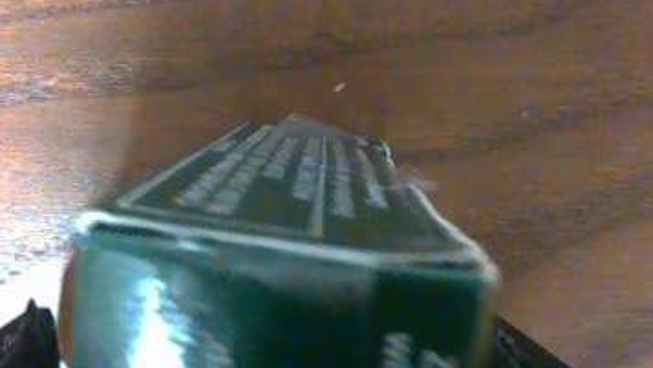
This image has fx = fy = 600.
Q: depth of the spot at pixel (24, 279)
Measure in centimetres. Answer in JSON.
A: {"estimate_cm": 9.7}
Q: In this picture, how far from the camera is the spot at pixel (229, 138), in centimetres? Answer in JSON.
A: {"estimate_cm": 9.5}
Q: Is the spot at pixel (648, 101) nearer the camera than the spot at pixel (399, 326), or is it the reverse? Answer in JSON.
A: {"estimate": "spot at pixel (399, 326)"}
